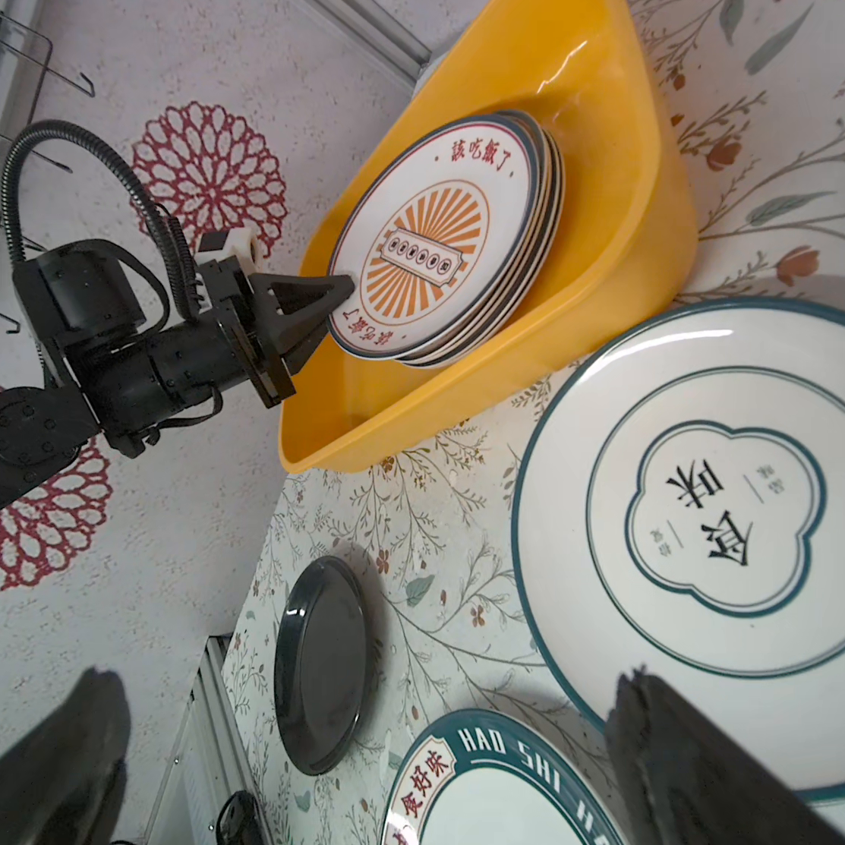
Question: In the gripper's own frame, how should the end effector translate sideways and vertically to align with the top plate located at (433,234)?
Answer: 2 inches to the right; 1 inch up

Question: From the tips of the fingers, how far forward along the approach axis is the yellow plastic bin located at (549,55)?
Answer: ~14 inches

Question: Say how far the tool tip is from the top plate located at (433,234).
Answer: ~13 inches

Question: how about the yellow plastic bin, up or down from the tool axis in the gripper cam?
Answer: up

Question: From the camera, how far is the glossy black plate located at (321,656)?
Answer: ~17 inches

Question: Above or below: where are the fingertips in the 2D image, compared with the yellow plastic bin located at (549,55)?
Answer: below

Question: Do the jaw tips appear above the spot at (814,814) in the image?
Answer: yes

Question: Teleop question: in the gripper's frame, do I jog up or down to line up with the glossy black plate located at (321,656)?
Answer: down

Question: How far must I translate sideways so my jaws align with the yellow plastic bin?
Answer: 5 inches to the right

